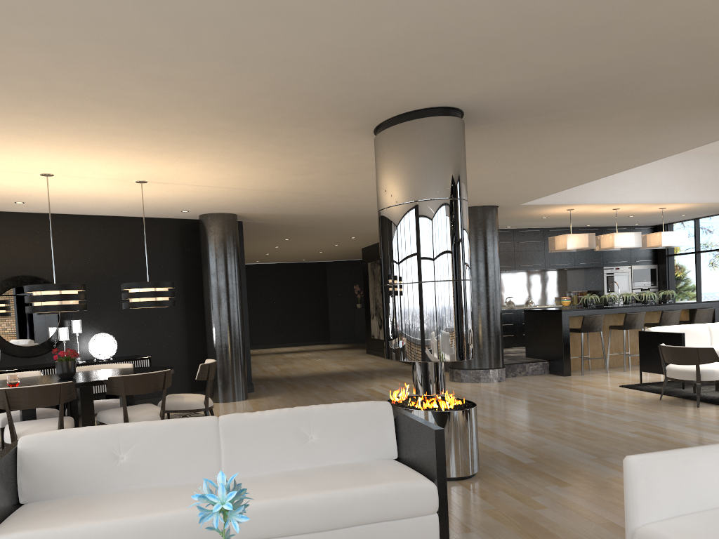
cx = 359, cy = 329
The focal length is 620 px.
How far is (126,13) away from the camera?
2.83m

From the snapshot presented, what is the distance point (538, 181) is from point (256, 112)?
14.5ft

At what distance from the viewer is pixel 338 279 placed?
20.4 metres

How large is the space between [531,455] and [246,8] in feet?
13.1

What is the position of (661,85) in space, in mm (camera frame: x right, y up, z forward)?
(2072, 1666, 4249)

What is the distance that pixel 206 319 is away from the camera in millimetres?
9041

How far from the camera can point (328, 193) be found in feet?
25.4

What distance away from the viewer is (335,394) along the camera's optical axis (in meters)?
9.29

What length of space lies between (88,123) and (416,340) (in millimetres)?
2840

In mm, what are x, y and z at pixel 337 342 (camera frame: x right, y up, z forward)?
(-730, -438, 20466)

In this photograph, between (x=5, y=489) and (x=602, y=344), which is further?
(x=602, y=344)

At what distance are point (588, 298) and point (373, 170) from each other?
17.6 ft

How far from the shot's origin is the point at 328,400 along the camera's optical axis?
343 inches

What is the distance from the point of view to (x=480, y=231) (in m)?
9.54

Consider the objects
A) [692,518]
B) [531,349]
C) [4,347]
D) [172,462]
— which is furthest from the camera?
[531,349]

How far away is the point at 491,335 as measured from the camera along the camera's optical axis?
31.5 feet

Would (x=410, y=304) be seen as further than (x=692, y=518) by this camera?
Yes

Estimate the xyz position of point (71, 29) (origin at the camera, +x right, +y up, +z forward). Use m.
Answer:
(-1.38, 1.43, 2.96)

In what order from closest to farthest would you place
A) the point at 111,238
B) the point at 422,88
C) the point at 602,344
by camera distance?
the point at 422,88, the point at 111,238, the point at 602,344

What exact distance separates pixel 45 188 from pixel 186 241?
9.20 ft

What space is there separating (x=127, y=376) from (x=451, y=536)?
11.4 feet

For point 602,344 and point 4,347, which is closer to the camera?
point 4,347

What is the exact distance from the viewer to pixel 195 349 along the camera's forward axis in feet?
30.7
